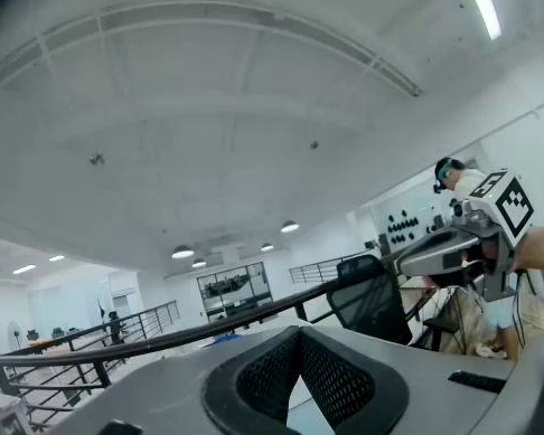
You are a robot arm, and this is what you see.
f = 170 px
Report the depth value at the point at (401, 306). Answer: around 34.0 inches
How far does the camera sit from the point at (411, 267)? Answer: around 6.8 inches
Could you estimate how far the point at (347, 303) is from the camera? Answer: around 37.4 inches
What depth does the camera see the point at (307, 361) at? Answer: around 3.0 inches
Guess how far the point at (367, 273) is from the lens. Answer: around 39.3 inches
Find the depth of the point at (265, 310). Answer: around 36.9 inches
